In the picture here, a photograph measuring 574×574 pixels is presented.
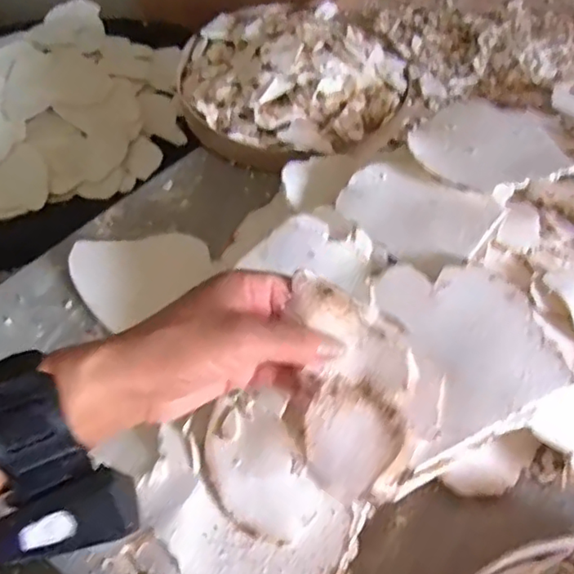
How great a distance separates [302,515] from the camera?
1.318ft

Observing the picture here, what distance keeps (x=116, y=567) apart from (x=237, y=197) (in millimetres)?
416

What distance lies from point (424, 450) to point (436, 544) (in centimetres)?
9.7

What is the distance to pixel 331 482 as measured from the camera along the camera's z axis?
322 millimetres

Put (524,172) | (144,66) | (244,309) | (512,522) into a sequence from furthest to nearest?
(144,66) > (524,172) > (512,522) > (244,309)

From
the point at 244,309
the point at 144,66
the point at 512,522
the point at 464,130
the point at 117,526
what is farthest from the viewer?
the point at 144,66

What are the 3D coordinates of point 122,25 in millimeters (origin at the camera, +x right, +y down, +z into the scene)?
(-468, -746, 1714)

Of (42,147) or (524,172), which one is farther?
(42,147)

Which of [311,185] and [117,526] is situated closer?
[117,526]

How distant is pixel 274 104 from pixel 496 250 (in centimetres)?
31.8

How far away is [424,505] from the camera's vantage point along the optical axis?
1.475ft

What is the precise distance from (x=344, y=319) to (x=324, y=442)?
0.222ft

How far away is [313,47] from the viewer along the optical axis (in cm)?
70.8

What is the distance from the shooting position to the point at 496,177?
554 mm

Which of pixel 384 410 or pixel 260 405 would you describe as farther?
pixel 260 405

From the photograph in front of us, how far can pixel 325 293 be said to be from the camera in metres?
0.322

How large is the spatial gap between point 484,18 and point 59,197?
759mm

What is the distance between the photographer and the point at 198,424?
0.445m

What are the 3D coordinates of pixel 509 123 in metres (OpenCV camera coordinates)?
(0.230, -0.169, 0.622)

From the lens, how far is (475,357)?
0.432 metres

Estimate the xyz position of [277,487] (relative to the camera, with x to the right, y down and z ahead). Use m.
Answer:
(-0.007, 0.137, 0.412)

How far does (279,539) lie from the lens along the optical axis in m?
0.400

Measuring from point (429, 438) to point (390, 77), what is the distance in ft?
1.670
